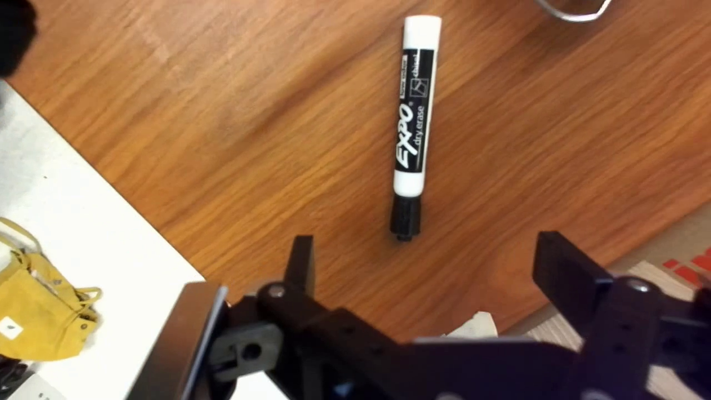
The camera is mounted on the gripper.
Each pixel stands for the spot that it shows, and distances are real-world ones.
The estimated distance from pixel (269, 188) to pixel (140, 186) is seventy-six millimetres.
The depth of pixel (447, 212) is two hundred fifty millimetres.
The depth of pixel (256, 120) is two hundred thirty-two millimetres.
From the lens, pixel (140, 186) is about two hundred forty-two millimetres away.
From where the picture was taken, pixel (269, 188) is about two hundred forty-four millimetres away.
